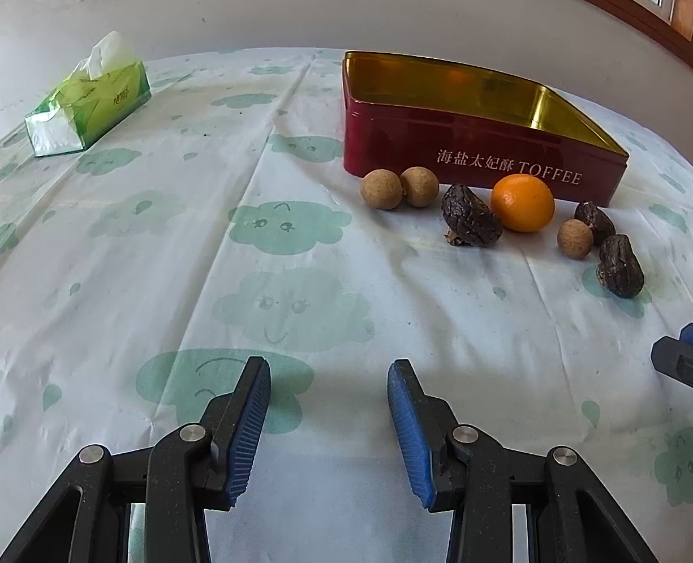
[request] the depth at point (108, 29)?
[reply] About 51.6 centimetres
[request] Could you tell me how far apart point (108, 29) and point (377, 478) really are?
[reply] About 97.0 centimetres
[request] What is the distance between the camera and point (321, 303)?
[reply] About 15.3 centimetres
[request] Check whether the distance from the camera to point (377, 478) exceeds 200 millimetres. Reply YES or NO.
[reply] NO
